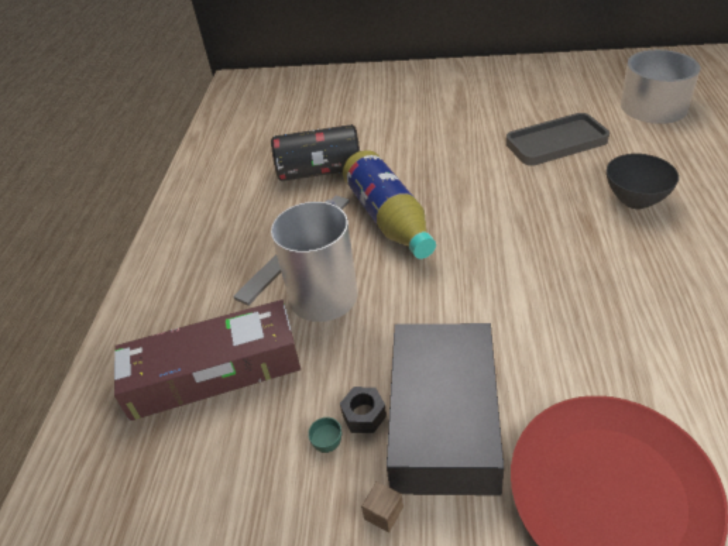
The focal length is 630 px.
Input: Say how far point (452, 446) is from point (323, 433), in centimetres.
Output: 14 centimetres
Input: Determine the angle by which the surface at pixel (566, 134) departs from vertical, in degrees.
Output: 90 degrees
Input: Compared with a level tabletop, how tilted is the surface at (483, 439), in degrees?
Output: 0 degrees
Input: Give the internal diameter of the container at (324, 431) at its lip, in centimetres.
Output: 3 centimetres
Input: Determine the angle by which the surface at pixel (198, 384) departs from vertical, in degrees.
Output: 0 degrees
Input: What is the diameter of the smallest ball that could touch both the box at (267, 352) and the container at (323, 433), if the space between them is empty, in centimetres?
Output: 7 centimetres
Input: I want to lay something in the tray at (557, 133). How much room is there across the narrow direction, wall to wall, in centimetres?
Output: 6 centimetres
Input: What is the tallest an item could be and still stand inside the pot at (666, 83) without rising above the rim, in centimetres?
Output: 6 centimetres
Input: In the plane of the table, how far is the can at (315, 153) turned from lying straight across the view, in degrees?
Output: 7 degrees
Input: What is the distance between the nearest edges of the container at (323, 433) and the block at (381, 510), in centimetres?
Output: 6 centimetres
